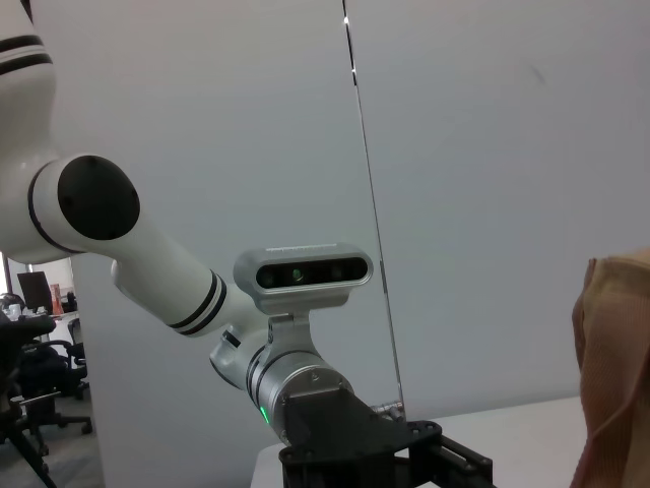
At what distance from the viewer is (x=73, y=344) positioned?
4.530 m

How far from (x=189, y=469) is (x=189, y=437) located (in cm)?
4.0

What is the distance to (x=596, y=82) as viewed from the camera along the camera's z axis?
82.2cm

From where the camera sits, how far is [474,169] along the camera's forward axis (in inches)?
32.41

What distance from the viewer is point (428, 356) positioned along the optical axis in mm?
823

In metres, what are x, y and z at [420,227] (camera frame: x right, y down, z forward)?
(0.119, -0.024, 0.823)

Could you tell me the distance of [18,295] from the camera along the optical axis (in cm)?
436.1

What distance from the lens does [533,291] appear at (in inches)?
32.47

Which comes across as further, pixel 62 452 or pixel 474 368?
pixel 62 452

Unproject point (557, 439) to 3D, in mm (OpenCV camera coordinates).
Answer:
(250, 216, 690)

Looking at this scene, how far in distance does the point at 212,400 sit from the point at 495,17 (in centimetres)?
62.5

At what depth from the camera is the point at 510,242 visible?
2.704 ft

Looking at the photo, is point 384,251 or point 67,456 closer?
point 384,251

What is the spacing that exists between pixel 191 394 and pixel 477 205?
452 millimetres

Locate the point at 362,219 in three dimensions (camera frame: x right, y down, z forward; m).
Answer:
(0.040, -0.035, 0.822)

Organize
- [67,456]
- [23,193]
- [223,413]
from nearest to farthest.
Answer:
1. [23,193]
2. [223,413]
3. [67,456]

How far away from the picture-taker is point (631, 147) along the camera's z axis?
2.702 feet

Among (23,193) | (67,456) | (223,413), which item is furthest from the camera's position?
(67,456)

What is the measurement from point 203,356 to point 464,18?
56.2 centimetres

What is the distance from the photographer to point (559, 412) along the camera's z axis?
773 millimetres

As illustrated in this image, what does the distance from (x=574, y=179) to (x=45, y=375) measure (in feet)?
13.307

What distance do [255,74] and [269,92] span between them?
1.15 inches
